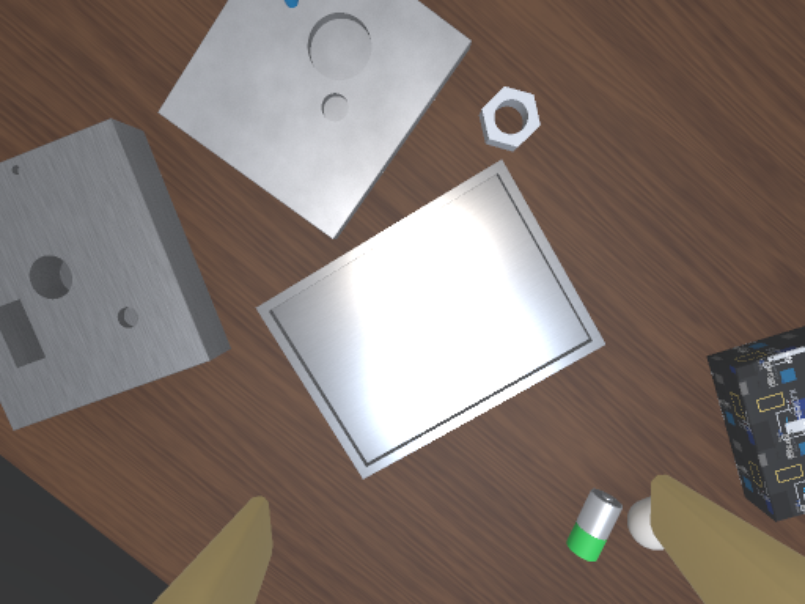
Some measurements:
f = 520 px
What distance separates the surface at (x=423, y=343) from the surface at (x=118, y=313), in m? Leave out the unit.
0.232

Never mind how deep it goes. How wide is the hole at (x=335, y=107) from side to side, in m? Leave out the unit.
0.020

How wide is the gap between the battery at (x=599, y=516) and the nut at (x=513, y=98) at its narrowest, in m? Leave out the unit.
0.279

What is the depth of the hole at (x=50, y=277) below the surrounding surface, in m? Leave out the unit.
0.033

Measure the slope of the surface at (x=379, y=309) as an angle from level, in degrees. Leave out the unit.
0

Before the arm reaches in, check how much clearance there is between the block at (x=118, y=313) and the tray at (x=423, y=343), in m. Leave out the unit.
0.036

